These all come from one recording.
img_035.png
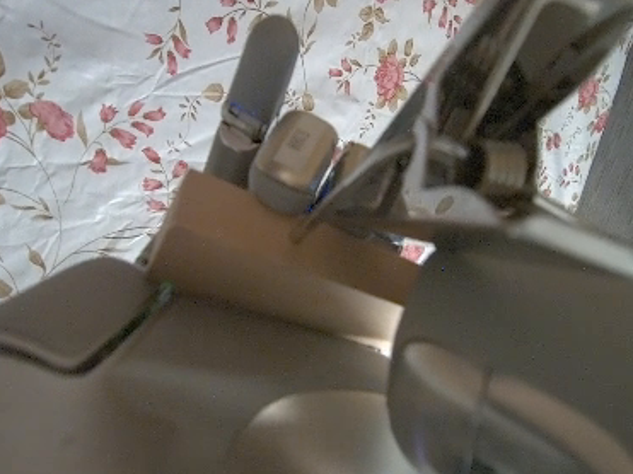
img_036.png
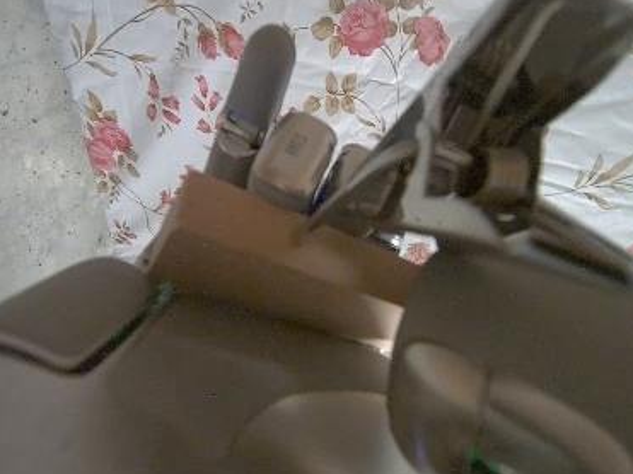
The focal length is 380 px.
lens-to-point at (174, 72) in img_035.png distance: 434 mm
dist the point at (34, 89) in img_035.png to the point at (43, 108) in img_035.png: 18 mm
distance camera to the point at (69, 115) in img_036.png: 652 mm
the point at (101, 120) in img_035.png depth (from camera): 415 mm
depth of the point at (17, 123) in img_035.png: 379 mm
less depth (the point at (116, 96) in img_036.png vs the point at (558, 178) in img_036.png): the point at (558, 178) in img_036.png
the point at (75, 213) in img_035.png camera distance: 439 mm
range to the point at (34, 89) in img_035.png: 375 mm
